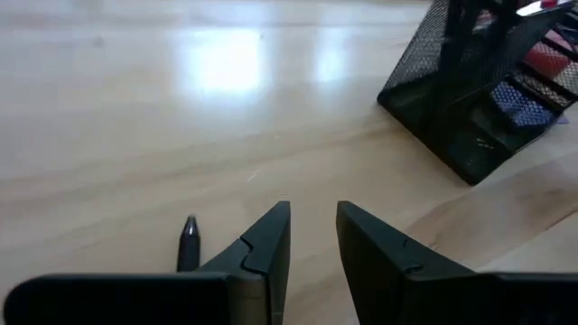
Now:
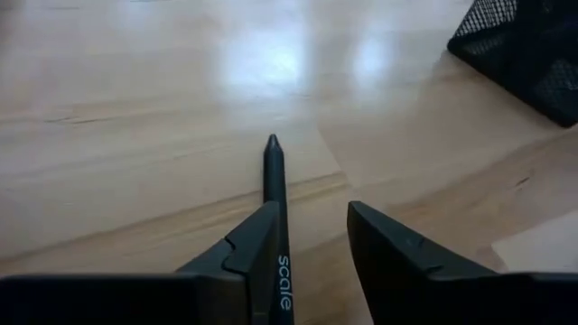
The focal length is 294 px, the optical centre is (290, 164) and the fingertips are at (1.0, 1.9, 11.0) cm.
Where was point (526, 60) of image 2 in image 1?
[444, 116]
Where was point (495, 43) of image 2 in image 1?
[419, 94]
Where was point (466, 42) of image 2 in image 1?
[394, 94]
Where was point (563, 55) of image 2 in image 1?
[474, 108]
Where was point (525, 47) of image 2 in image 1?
[442, 103]
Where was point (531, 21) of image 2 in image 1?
[449, 72]
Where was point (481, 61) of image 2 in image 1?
[406, 116]
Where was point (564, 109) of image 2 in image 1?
[473, 168]
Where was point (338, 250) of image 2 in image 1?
out of view
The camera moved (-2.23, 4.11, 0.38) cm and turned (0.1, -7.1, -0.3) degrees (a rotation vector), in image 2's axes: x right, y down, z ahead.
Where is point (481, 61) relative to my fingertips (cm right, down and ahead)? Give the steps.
Same point in image 1: (406, 116)
Lens distortion: small
With the camera's turn undone = (406, 116) rotated by (-0.1, 7.1, 0.3) degrees = (451, 114)
Shift in y = 114 - 61 = 53 px
Pixels from centre = 114 - 164 = -50 px
Depth = (focal length * move down - pixels from centre * move ahead) / shift = (294 * 4.11 - (-50) * 0.38) / 53 = (1208.34 - (-19)) / 53 = 1227.34 / 53 = 23.2 cm
Right of the camera ≈ 15.3 cm
Down from the camera ≈ -8.3 cm
Offset = (right, down, depth) - fingertips = (15.3, -8.3, 23.2) - (1.0, 1.9, 11.0) = (14.3, -10.2, 12.2) cm
Would closing now pinch that exact spot? no
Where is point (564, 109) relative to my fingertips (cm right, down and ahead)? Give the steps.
Same point in image 1: (473, 168)
Lens distortion: small
With the camera's turn undone = (473, 168) rotated by (-0.1, 7.1, 0.3) degrees = (528, 170)
Shift in y = 170 - 109 = 61 px
Pixels from centre = 170 - 164 = 6 px
Depth = (focal length * move down - pixels from centre * move ahead) / shift = (294 * 4.11 - 6 * 0.38) / 61 = (1208.34 - 2.28) / 61 = 1206.06 / 61 = 19.8 cm
Right of the camera ≈ 18.7 cm
Down from the camera ≈ -3.8 cm
Offset = (right, down, depth) - fingertips = (18.7, -3.8, 19.8) - (1.0, 1.9, 11.0) = (17.7, -5.7, 8.8) cm
Would closing now pinch that exact spot? no
